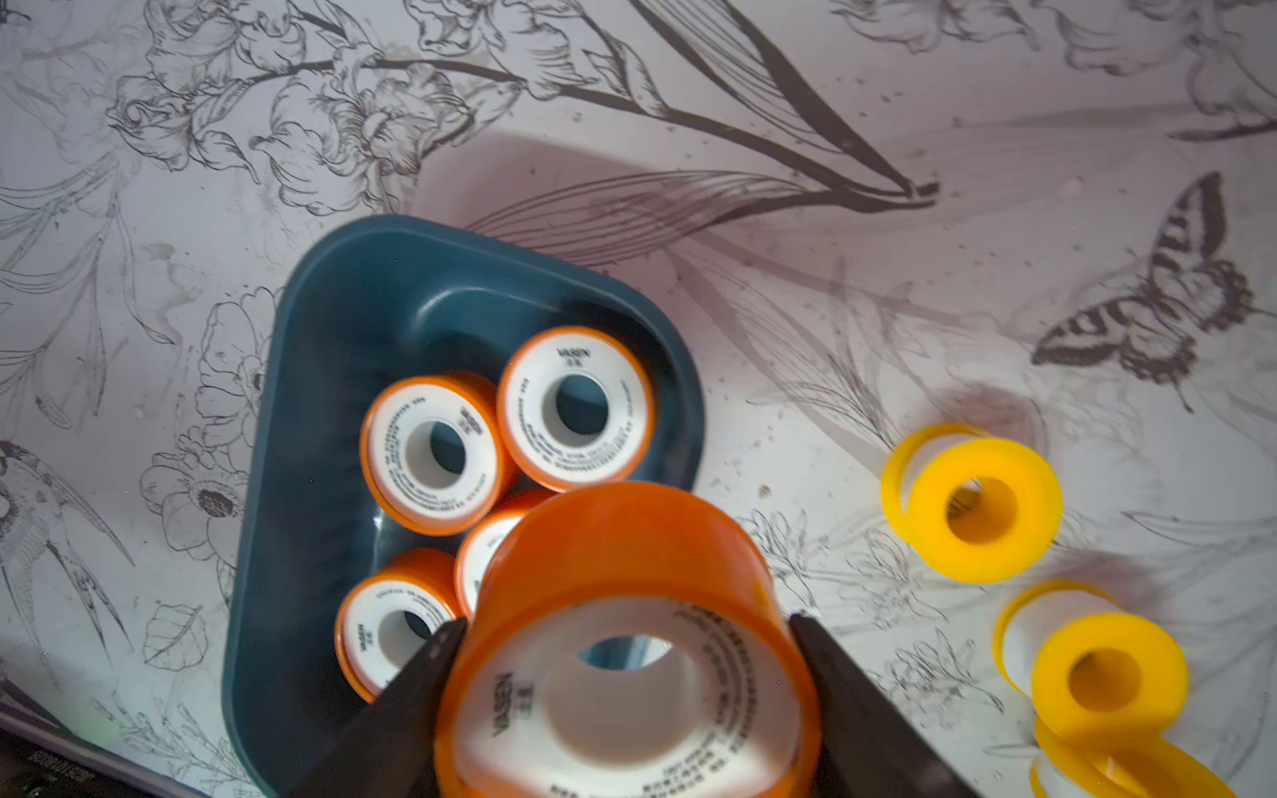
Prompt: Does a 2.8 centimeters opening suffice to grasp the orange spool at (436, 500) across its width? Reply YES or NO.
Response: NO

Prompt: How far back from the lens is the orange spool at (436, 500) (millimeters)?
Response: Maybe 183 millimeters.

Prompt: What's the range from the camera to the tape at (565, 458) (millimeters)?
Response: Depth: 175 millimeters.

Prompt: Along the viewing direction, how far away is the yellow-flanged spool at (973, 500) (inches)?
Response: Around 7.7 inches.

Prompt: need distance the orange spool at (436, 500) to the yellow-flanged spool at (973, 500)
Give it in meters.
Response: Around 0.230 meters.

